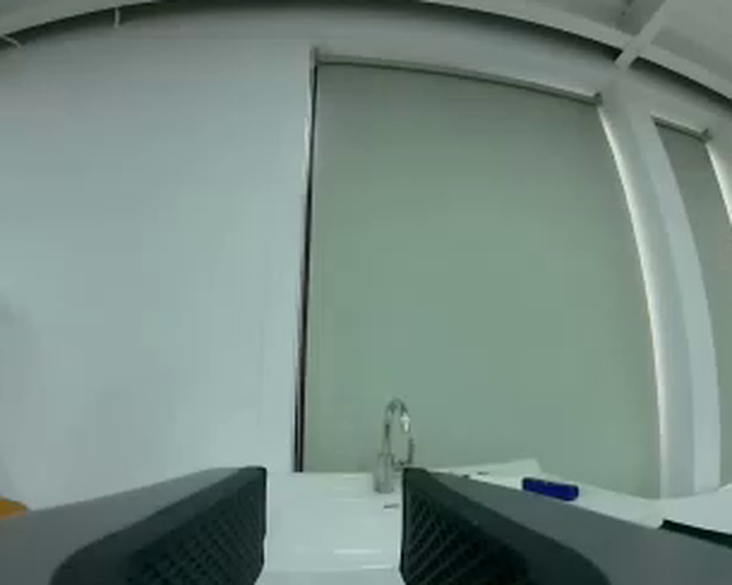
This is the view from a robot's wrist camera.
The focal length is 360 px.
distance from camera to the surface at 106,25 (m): 1.24
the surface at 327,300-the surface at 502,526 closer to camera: surface at 502,526
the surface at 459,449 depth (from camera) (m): 1.15
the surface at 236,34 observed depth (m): 1.29
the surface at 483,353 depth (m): 1.25
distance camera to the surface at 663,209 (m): 1.40
